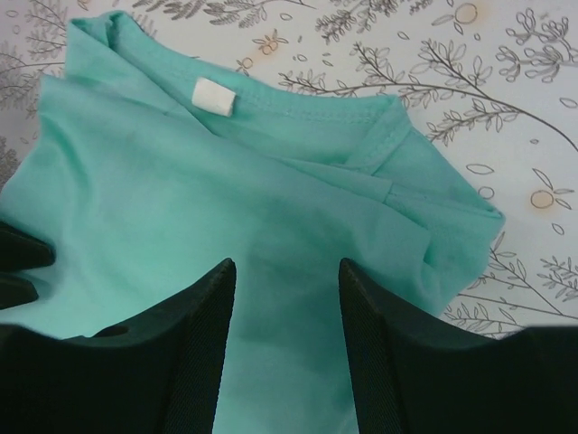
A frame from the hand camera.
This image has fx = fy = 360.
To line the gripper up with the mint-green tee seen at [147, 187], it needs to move 2.8 in to the left.
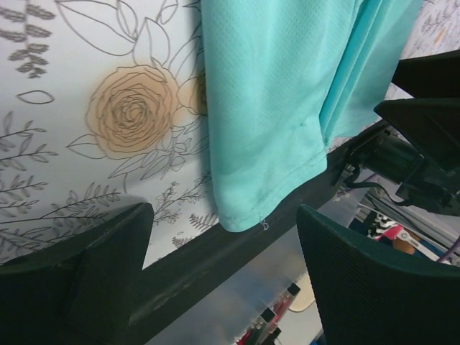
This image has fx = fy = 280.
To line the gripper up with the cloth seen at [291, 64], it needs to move 1.4 in to the right.
